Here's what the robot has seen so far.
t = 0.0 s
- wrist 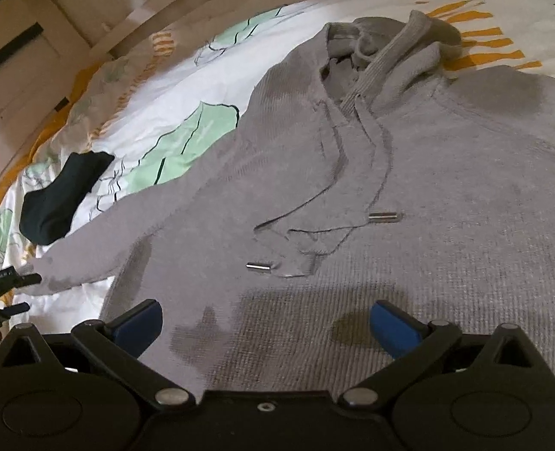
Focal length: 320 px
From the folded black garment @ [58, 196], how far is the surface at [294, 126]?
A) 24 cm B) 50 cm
B
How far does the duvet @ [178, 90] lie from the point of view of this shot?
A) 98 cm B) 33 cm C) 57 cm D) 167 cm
C
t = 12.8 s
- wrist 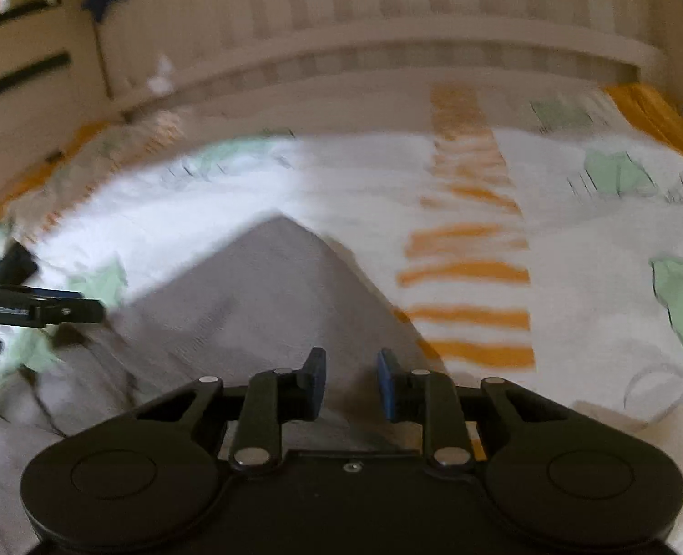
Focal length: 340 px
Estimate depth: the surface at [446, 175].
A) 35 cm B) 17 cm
A
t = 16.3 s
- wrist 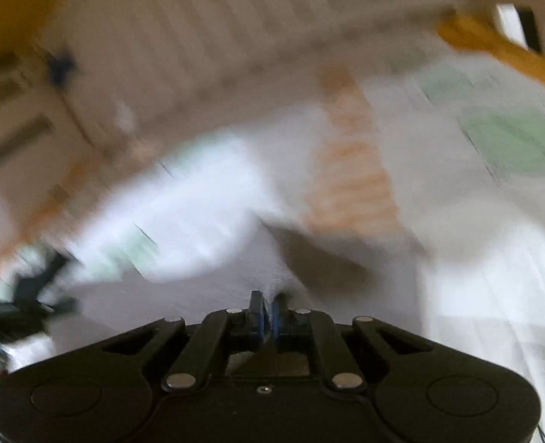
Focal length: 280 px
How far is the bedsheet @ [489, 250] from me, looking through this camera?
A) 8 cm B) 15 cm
B
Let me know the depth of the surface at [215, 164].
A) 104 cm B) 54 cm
B
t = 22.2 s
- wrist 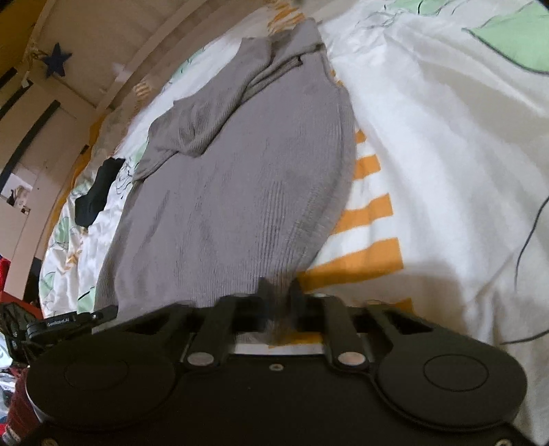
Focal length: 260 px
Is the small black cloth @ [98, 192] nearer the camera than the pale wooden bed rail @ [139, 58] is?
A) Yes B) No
A
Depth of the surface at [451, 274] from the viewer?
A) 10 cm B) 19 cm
A
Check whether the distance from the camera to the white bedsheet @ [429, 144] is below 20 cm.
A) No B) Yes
B
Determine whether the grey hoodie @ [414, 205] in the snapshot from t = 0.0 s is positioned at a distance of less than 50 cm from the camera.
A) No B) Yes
B
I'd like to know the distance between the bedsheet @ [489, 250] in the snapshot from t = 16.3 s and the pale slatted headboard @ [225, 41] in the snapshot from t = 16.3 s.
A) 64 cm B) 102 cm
B
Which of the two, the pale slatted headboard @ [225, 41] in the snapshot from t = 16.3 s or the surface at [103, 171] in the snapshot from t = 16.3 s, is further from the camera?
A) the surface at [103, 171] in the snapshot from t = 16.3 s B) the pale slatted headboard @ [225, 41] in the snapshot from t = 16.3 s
A
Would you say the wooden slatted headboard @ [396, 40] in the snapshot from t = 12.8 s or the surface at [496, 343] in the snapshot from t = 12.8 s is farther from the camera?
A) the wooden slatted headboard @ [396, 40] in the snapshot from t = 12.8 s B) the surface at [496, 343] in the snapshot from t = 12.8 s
A
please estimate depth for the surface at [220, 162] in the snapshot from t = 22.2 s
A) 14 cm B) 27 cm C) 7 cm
B
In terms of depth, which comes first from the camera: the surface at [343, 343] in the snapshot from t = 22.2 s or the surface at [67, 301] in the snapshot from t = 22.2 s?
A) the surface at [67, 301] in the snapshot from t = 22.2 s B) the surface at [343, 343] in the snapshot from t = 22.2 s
B
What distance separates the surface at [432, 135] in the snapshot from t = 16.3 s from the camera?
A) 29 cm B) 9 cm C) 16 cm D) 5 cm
A
